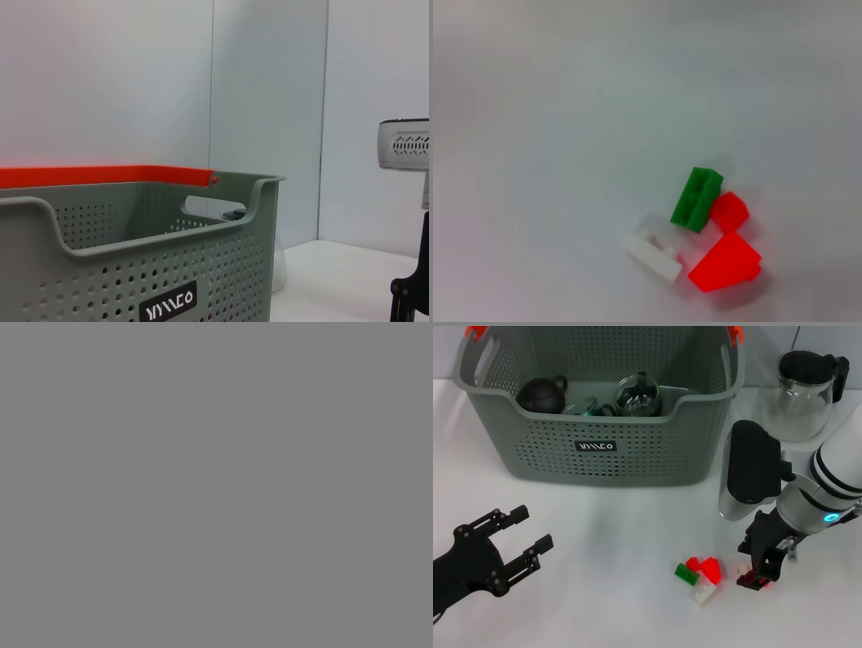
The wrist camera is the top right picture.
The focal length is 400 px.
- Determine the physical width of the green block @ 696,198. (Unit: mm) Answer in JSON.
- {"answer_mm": 16}
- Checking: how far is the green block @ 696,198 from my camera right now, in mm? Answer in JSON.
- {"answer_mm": 204}
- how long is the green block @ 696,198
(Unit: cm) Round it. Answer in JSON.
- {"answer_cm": 3}
